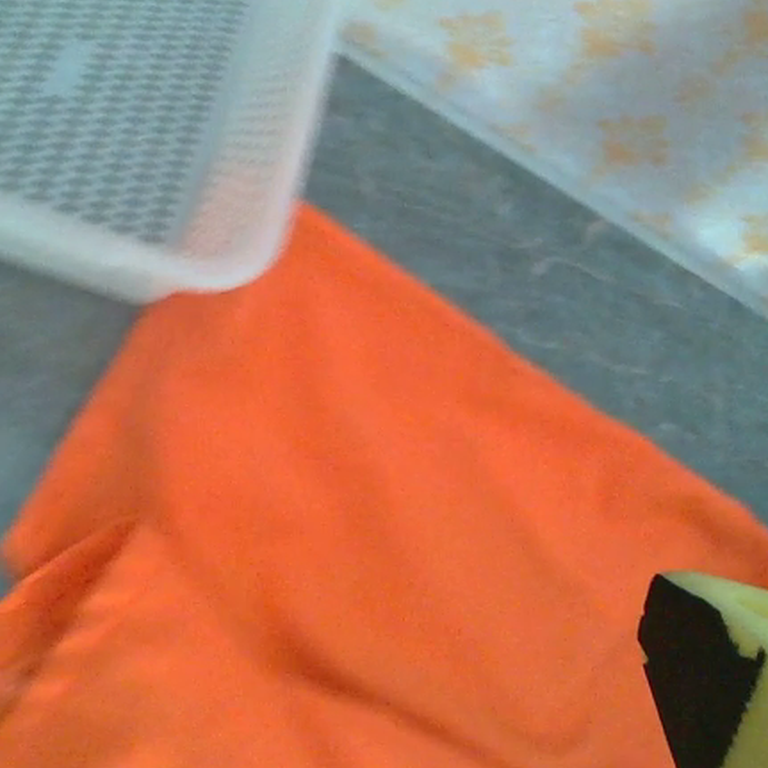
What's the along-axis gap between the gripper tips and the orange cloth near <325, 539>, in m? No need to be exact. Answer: Looks like 0.21 m.
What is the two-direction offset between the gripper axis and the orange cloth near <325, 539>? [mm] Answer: It's 16 mm to the right and 164 mm down.
